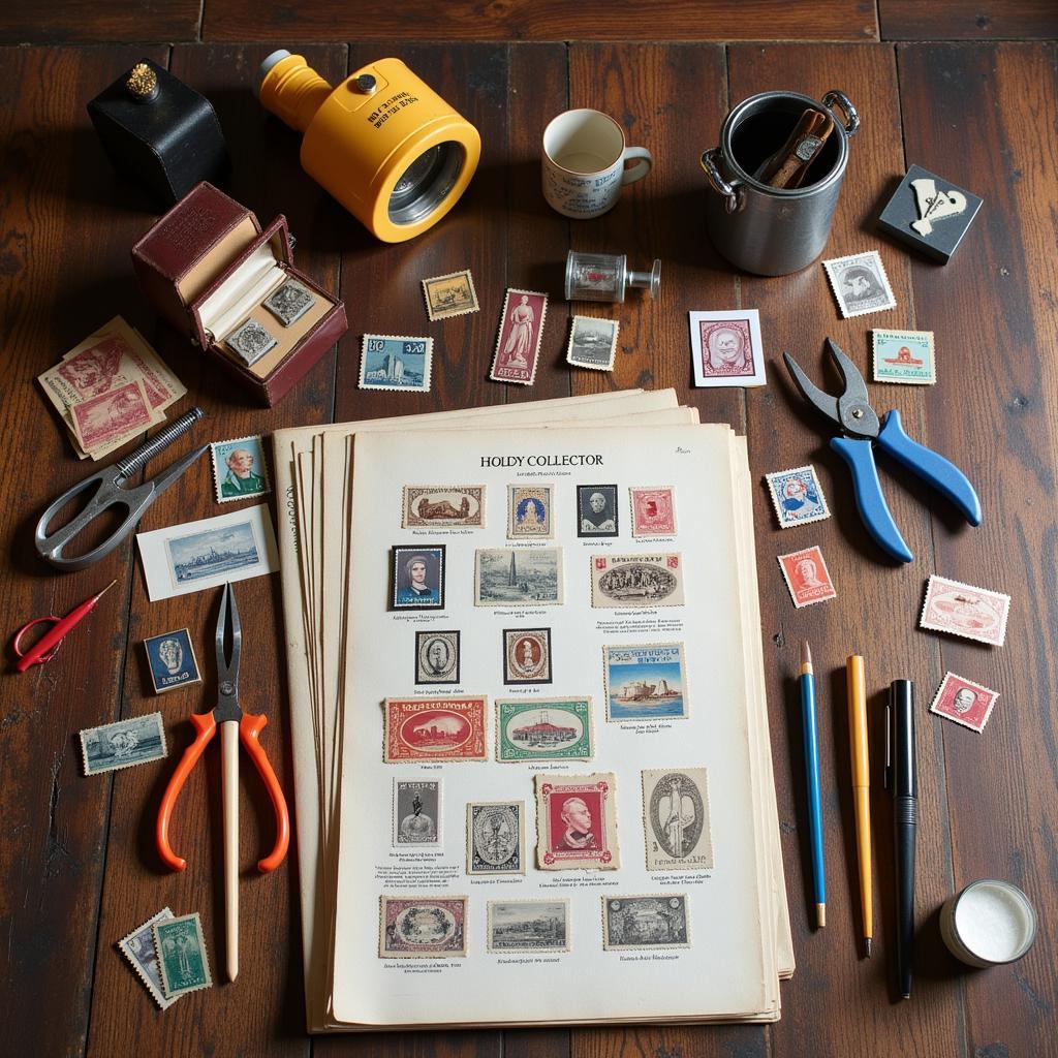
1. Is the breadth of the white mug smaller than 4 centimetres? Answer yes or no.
no
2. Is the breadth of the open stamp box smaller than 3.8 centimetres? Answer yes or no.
no
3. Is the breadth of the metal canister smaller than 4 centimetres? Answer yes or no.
no
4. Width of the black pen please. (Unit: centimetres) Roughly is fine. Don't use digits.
one centimetre
